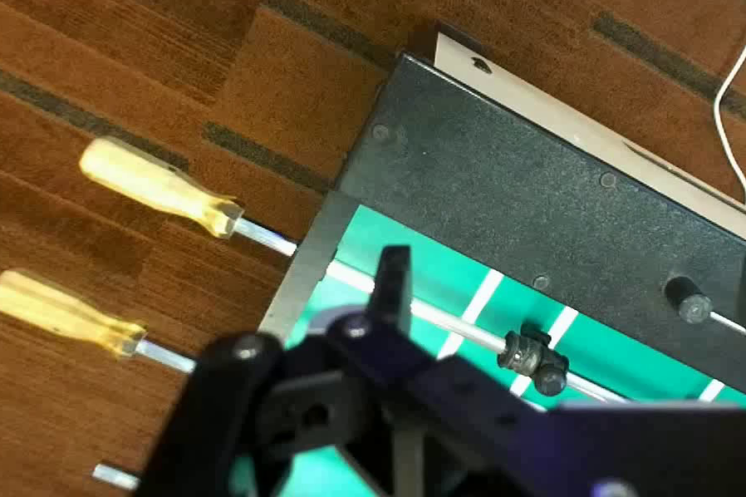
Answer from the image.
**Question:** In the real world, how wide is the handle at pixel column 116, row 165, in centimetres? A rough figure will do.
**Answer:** My estimate is 4 cm.

